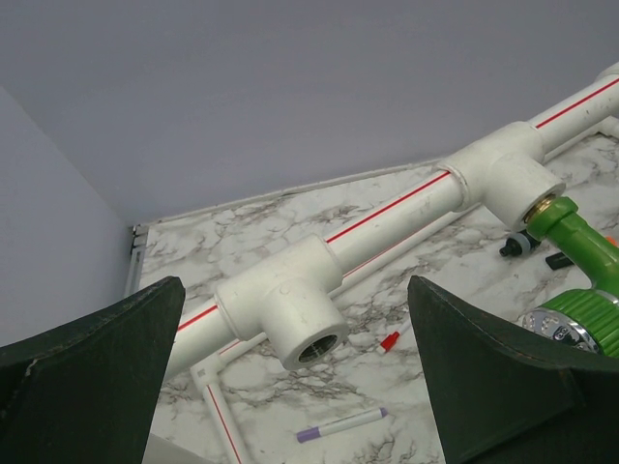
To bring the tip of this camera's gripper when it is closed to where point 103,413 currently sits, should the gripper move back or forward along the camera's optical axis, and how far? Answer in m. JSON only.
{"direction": "back", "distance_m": 0.056}

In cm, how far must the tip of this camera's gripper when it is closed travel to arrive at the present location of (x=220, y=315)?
5.8

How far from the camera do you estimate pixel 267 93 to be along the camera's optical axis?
63.1cm

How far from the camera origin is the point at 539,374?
0.064 m

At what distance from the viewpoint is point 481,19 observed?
582 mm

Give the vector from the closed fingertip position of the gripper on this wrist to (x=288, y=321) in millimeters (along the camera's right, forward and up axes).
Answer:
(-4, 26, -20)

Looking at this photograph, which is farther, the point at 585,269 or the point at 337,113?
the point at 337,113

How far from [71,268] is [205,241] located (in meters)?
0.231

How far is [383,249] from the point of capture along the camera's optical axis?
0.213 metres

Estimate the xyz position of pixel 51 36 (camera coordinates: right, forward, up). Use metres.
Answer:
(-0.361, 0.518, 0.277)

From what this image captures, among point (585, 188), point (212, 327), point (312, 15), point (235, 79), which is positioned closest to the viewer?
point (212, 327)

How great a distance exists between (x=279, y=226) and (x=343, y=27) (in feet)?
1.183

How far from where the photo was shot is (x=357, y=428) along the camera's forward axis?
1.640ft

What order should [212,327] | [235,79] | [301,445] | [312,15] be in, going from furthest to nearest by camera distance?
[235,79], [312,15], [301,445], [212,327]

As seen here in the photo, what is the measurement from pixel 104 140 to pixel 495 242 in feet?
2.288

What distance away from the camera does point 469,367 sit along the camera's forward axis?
9.2cm

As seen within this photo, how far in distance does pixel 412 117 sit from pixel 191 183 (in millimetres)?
448

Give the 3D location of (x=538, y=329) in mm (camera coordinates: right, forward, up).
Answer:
(105, 174, -43)

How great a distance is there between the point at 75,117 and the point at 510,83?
753mm

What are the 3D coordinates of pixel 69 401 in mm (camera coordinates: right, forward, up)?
(-52, 80, -35)

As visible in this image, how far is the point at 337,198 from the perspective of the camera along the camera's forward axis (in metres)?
0.762

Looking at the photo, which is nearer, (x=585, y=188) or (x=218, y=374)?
(x=218, y=374)

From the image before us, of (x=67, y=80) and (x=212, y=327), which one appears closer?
(x=212, y=327)

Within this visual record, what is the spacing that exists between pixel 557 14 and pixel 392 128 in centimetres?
30.5

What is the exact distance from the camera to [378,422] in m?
0.500

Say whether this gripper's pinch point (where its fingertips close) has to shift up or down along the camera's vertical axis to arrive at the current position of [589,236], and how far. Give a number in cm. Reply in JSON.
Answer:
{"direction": "up", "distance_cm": 1.9}

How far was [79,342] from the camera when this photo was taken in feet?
0.276
